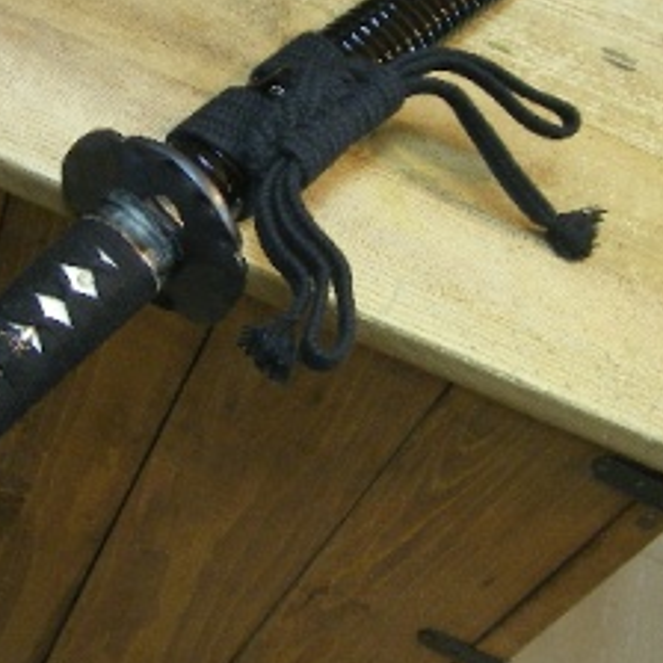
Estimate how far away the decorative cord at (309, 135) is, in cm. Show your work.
Edges: (259, 248), (578, 113)
Physical span ≈ 15.4 cm
Apparent span = √((578 - 259)² + (248 - 113)²) = 346 px
Focal length ≈ 1440 px
Depth = focal length × physical span / apparent span = 1440 × 15.4 / 346 = 64.1 cm
